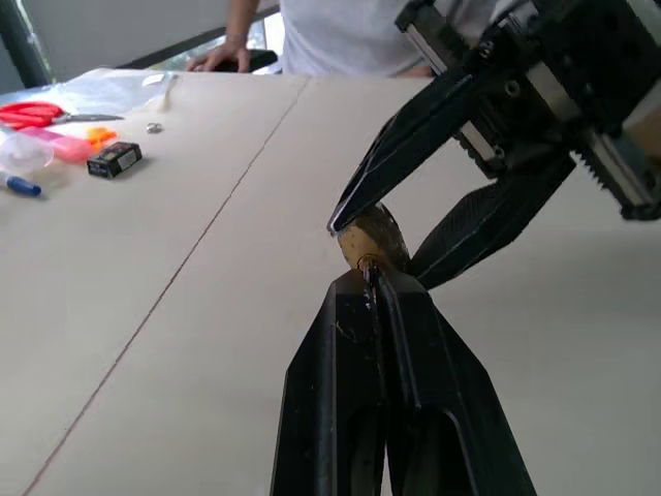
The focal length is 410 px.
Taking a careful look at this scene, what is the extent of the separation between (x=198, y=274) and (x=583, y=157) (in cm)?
22.9

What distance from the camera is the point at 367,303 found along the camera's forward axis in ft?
0.25

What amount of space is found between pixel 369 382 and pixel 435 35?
112 millimetres

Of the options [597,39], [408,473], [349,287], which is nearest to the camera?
[408,473]

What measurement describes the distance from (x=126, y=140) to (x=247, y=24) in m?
0.50

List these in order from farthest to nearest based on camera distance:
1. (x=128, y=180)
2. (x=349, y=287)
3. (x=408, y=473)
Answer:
(x=128, y=180), (x=349, y=287), (x=408, y=473)

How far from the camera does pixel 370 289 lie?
8.3 centimetres

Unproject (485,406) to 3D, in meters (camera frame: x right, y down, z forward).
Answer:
(0.023, 0.023, 0.060)

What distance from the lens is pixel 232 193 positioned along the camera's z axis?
1.160 ft

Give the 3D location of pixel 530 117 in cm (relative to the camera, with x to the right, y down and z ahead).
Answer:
(6.3, -4.2, 12.8)

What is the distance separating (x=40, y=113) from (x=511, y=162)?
53.9 cm

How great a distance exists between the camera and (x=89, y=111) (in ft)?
1.62

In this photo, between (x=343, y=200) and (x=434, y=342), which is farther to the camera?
(x=343, y=200)

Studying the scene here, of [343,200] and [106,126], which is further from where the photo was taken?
[106,126]

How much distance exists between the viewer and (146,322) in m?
0.24

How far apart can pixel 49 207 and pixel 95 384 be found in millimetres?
206

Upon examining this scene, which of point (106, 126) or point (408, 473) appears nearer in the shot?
point (408, 473)

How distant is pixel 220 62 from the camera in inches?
30.42

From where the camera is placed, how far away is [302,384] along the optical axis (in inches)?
2.50

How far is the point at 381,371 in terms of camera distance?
2.49 inches

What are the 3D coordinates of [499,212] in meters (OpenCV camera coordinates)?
(0.051, -0.011, 0.122)

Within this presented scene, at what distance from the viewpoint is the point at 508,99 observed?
127 millimetres

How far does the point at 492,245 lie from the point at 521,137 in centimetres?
4.0
